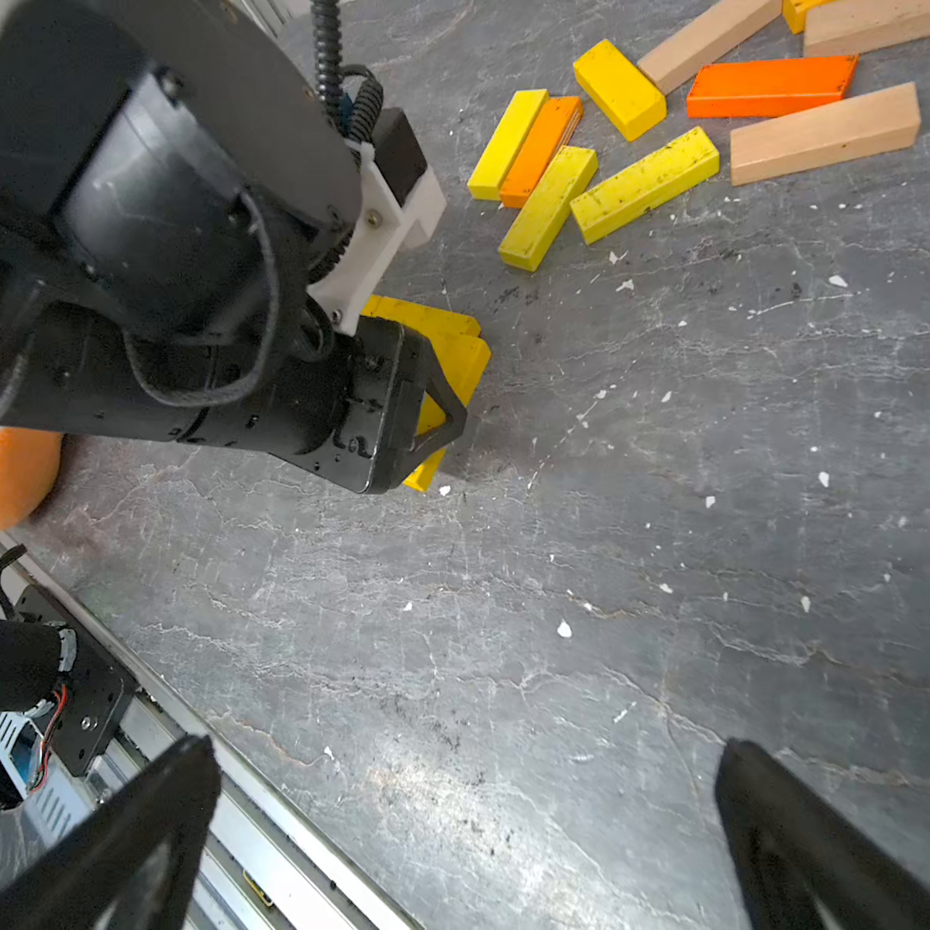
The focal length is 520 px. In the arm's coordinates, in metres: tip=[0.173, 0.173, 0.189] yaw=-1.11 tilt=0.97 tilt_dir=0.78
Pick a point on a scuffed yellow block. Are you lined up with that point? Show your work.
Scuffed yellow block: pixel (611, 79)
Spot straight below the gripper: (634, 743)
Error right in the image: about 0.036 m (as if seen from straight overhead; perspective puts the point's pixel left of the landing spot)
Error up in the image: about 0.408 m
Image right, in the arm's axes = (cos(yaw), sin(yaw)) = (cos(-1.11), sin(-1.11)) = (0.445, -0.896)
Image up, in the arm's axes = (-sin(yaw), cos(yaw)) = (0.896, 0.445)
Move = error right * image right + error up * image up = 0.036 * (0.445, -0.896) + 0.408 * (0.896, 0.445) = (0.382, 0.149) m
New position = tip + move = (0.173, 0.173) + (0.382, 0.149) = (0.555, 0.322) m
Length of the move = sqrt(0.382^2 + 0.149^2) = 0.410 m
Lined up (within 0.02 m)? 0.410 >= 0.02, so no
